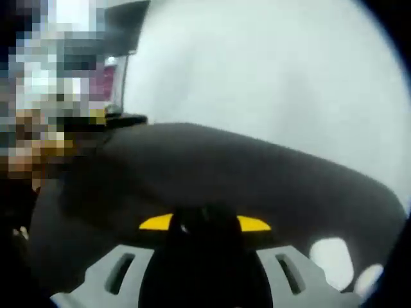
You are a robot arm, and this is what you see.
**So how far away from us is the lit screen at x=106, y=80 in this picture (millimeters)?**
About 493 millimetres

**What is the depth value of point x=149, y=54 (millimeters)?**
About 998 millimetres

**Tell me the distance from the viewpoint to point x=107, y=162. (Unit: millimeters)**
About 222 millimetres

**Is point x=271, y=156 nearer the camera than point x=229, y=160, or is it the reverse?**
Point x=229, y=160

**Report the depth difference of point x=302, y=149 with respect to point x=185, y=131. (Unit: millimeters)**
About -143 millimetres

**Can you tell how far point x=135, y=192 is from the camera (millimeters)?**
About 152 millimetres

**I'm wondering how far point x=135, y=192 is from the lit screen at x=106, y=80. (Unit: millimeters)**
About 708 millimetres

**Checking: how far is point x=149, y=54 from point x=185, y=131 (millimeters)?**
About 1106 millimetres

